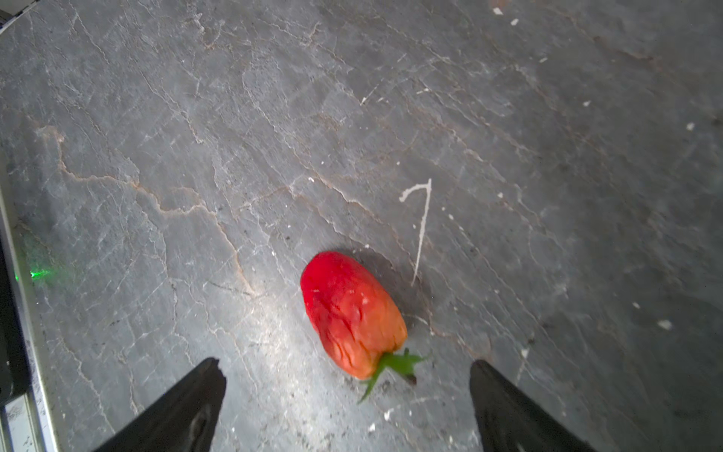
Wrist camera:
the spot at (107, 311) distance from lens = 20.9 centimetres.
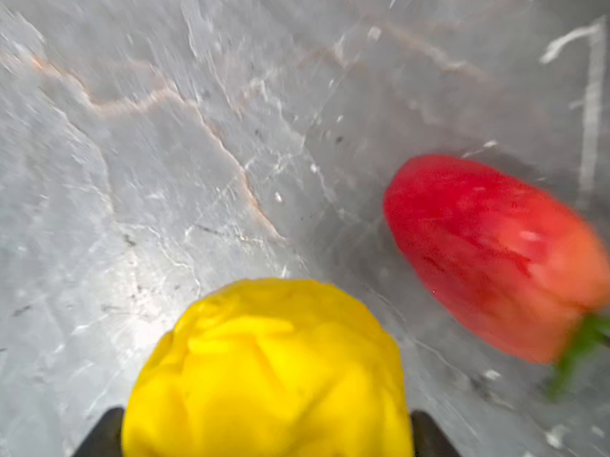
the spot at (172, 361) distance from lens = 8.7 centimetres.
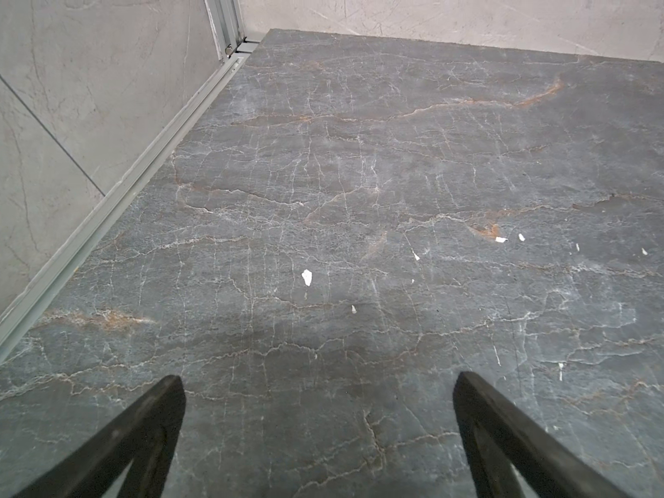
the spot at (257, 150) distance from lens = 23.7 centimetres.
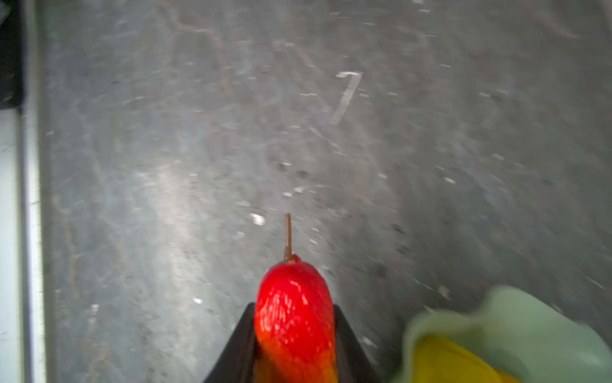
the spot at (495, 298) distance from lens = 16.9 centimetres.
